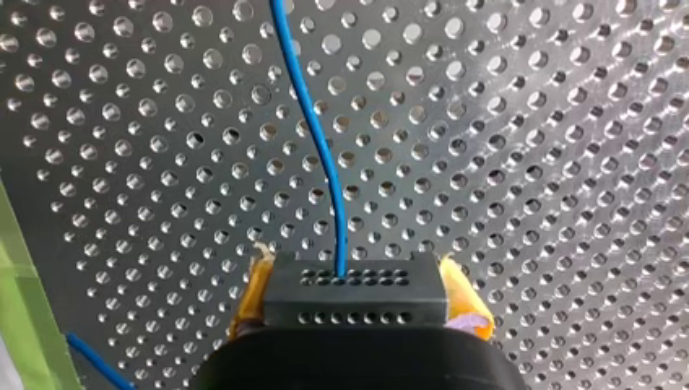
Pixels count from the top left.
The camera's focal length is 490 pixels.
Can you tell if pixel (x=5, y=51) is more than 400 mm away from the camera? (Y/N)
N.
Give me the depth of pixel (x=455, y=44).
Maybe 241 mm.
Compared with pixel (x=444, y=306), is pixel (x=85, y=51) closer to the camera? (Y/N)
N.
